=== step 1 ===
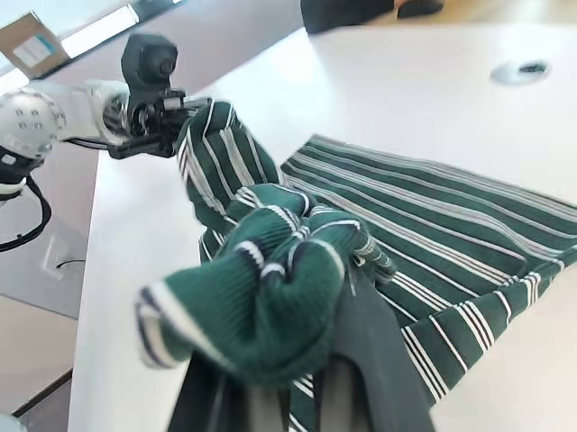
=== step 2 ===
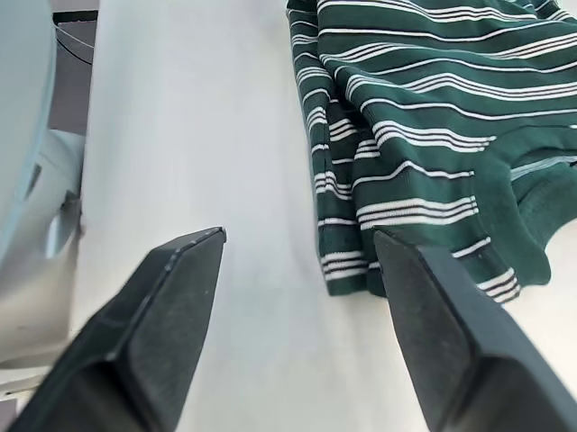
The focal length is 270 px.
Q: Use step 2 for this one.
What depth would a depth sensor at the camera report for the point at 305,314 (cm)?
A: Close to 11.3 cm.
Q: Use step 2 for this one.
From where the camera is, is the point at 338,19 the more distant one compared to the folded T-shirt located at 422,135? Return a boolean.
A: True
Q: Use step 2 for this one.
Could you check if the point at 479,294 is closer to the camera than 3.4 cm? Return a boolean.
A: False
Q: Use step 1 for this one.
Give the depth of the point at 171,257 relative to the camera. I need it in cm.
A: Roughly 34.2 cm.
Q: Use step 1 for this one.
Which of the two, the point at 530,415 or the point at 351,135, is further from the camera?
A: The point at 351,135 lies farther out.
